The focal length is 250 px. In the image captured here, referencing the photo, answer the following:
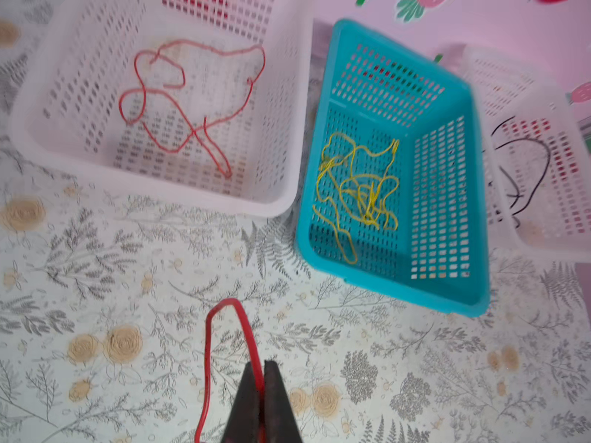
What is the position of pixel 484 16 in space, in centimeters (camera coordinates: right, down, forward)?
(30.5, -31.5, 47.2)

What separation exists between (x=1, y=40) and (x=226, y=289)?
0.422 m

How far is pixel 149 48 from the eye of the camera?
1.166ft

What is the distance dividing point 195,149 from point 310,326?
0.284m

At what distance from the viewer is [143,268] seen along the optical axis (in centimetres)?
28.1

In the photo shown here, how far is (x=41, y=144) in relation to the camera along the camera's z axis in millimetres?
193

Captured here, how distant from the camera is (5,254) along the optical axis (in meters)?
0.230

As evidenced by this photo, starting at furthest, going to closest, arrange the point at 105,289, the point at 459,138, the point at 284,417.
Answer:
the point at 459,138 > the point at 105,289 > the point at 284,417

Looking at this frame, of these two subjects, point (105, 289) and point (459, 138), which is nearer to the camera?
point (105, 289)

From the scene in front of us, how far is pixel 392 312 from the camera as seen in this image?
0.405 metres

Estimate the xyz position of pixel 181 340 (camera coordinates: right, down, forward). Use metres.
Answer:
(-0.138, 0.135, 0.277)

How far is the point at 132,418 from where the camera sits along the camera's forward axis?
23.9 cm

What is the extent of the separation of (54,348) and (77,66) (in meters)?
0.282

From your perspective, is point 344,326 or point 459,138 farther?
point 459,138

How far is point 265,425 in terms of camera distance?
6.1 cm

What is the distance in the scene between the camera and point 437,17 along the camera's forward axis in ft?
1.538

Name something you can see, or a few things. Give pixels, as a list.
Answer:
- looping red cable (187, 128)

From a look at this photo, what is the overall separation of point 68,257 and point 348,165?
420 mm
